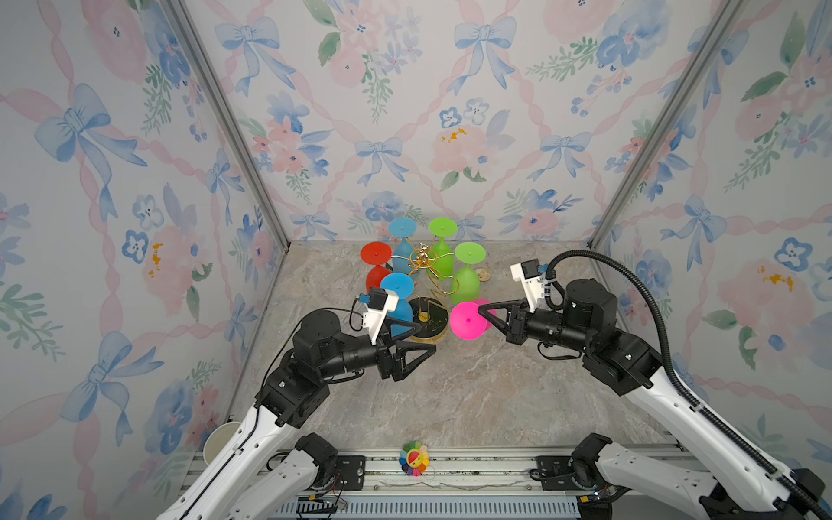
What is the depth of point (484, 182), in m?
1.076
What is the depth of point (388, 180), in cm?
106.3
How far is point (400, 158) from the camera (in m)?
1.006
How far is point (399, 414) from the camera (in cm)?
84.4
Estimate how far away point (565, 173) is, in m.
1.044
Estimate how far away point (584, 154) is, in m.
0.993
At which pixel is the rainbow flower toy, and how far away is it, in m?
(414, 458), 0.767 m
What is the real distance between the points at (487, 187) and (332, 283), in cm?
61.9
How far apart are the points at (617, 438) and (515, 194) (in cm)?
77.0
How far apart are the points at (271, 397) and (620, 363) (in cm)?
51.1
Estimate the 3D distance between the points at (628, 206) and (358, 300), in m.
1.012
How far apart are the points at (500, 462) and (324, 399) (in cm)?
51.5
